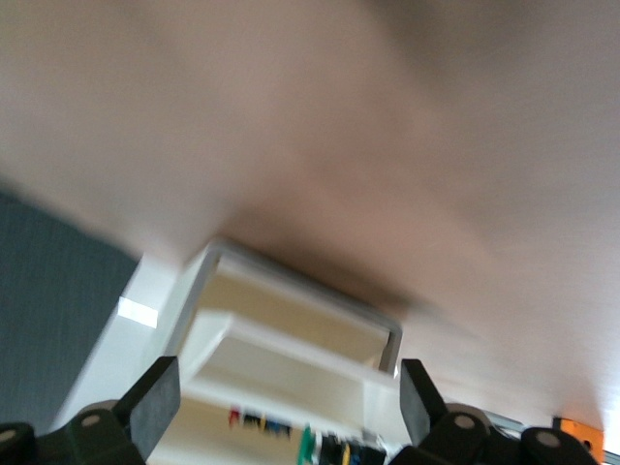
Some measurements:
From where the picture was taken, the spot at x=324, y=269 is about 39cm away.
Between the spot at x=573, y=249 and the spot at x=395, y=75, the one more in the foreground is the spot at x=395, y=75.
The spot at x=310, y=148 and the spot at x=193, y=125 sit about 7cm from each other.
